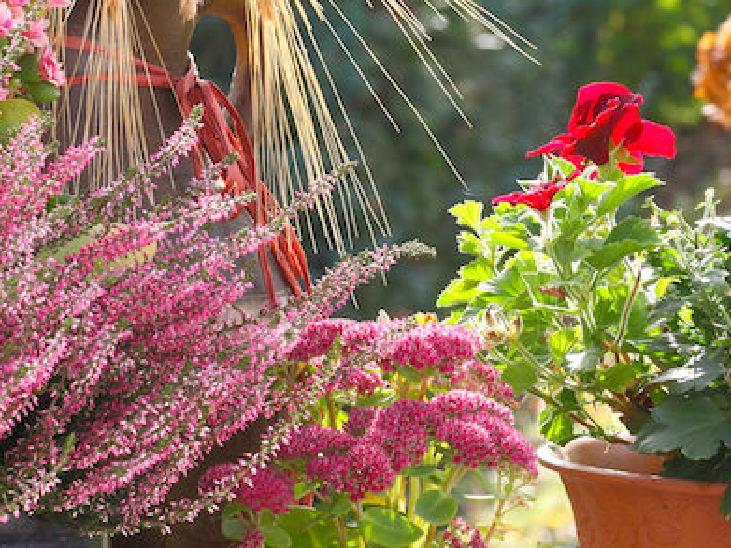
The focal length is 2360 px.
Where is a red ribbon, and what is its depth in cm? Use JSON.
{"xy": [217, 150], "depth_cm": 148.8}
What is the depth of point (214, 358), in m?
1.252
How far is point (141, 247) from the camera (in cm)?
124.0
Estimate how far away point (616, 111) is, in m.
1.469
